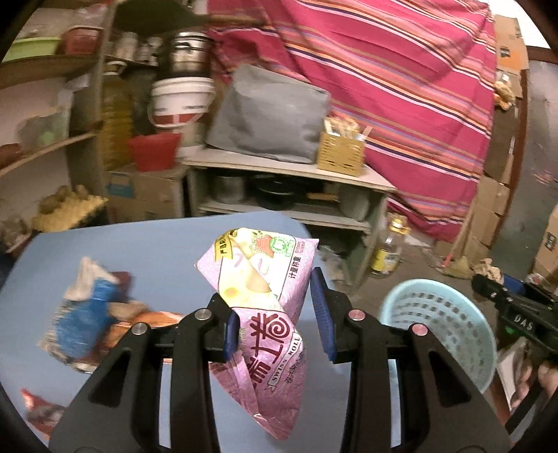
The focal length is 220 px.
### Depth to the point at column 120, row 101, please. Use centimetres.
62.5

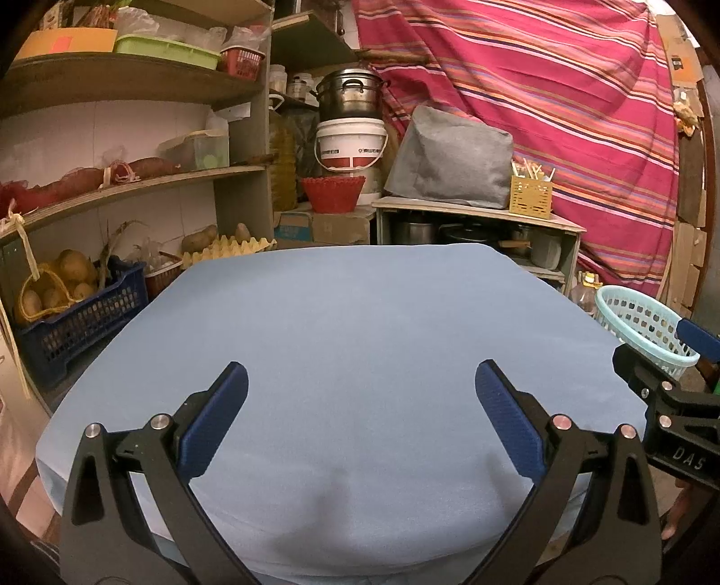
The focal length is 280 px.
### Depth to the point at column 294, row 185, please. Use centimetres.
106.5

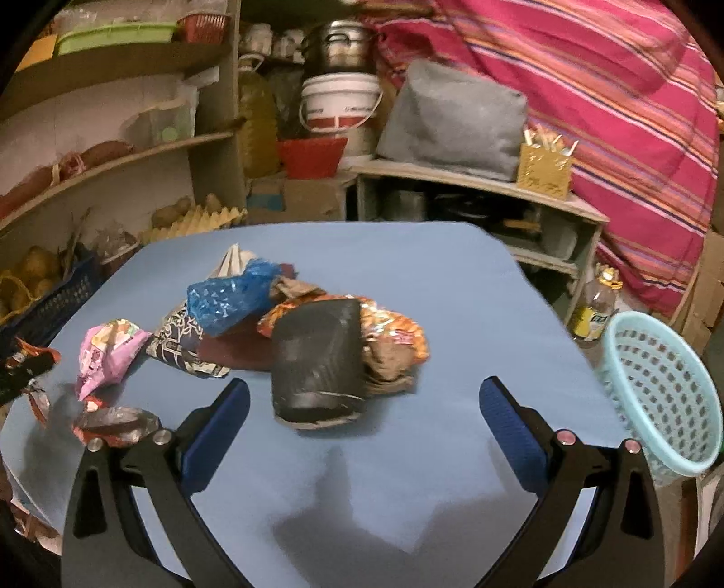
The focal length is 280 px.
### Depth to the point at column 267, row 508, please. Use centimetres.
12.8

